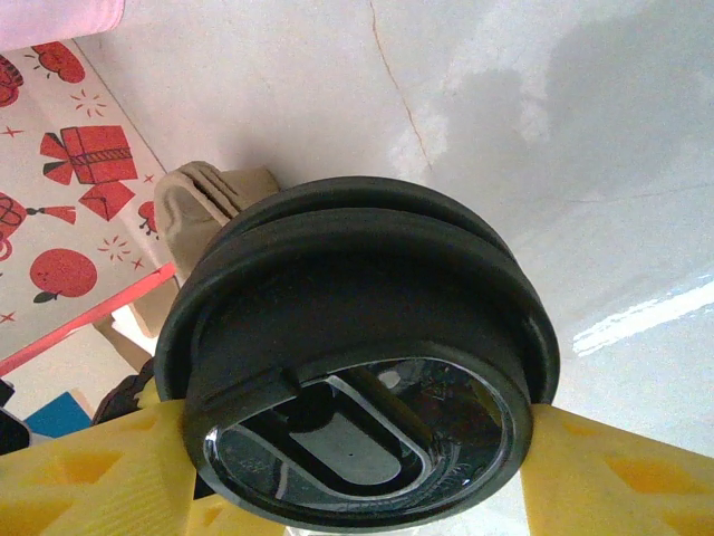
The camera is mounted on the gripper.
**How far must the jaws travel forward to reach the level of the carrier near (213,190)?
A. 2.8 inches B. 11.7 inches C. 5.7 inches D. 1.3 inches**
C. 5.7 inches

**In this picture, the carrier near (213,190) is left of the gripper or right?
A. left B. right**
A. left

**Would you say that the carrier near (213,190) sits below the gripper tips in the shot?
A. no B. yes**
A. no

